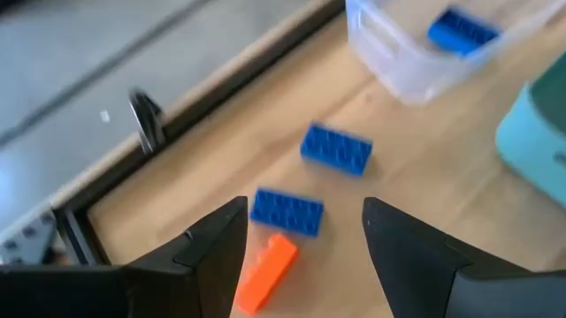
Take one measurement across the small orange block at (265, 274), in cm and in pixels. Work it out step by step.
True size ≈ 2.7 cm
Opposite edges: (252, 265), (278, 283)
Apparent size = √((278 - 252)² + (283 - 265)²) = 32 px
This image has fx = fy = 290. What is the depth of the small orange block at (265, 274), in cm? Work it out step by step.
Depth = focal length × true size / apparent size = 290 × 2.7 / 32 = 24.5 cm
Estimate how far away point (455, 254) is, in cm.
6.5
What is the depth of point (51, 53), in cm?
164.7
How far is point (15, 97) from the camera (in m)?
1.56
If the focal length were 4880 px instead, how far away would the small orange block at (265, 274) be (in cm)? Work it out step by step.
Depth = focal length × true size / apparent size = 4880 × 2.7 / 32 = 411.8 cm
